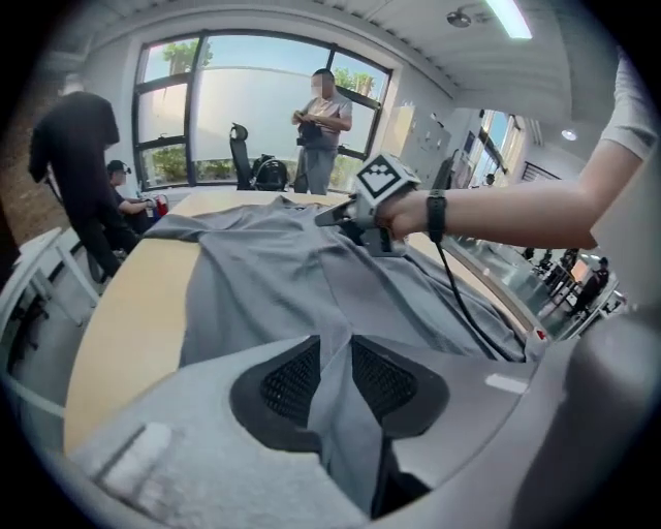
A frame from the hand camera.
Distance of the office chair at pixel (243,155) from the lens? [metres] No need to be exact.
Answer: Approximately 1.2 m.
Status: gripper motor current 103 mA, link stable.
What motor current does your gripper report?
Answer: My gripper reports a motor current of 103 mA.
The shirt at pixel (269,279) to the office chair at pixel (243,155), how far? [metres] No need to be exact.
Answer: Approximately 1.6 m.
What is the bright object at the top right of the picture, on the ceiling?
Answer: It is a long ceiling light that is switched on.
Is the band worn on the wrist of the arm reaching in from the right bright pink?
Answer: No, the band on that wrist is black.
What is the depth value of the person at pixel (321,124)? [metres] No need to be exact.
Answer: Approximately 1.0 m.
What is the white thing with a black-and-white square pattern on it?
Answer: A handheld device with a marker cube
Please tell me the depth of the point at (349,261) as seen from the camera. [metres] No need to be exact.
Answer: Approximately 0.3 m.
